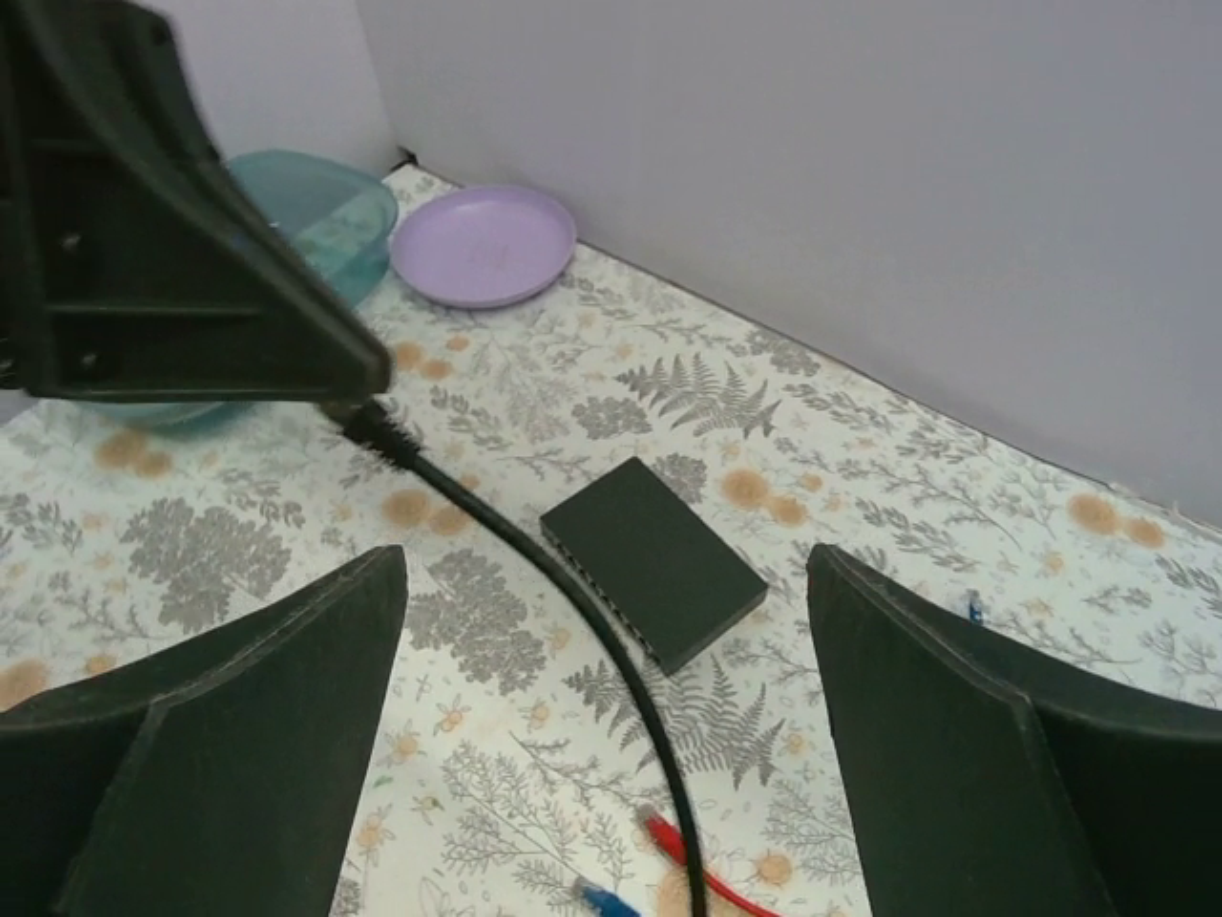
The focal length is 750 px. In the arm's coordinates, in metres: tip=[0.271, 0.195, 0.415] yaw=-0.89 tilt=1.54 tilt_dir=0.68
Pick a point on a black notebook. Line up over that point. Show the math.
Black notebook: pixel (676, 583)
Spot straight below the gripper: (622, 895)
Gap right in the picture ≈ 0.043 m
Gap up in the picture ≈ 0.202 m
Picture right, in the arm's axes = (cos(yaw), sin(yaw)) = (cos(-0.89), sin(-0.89)) = (0.629, -0.777)
Picture up, in the arm's axes = (-sin(yaw), cos(yaw)) = (0.777, 0.629)
Move = gap right × picture right + gap up × picture up = 0.043 × (0.629, -0.777) + 0.202 × (0.777, 0.629) = (0.184, 0.094) m
Goal = tip + move = (0.271, 0.195) + (0.184, 0.094) = (0.455, 0.289) m
Length of the move = √(0.184² + 0.094²) = 0.207 m
Lined up before moving (within 0.02 m)? 0.207 ≥ 0.02, so no
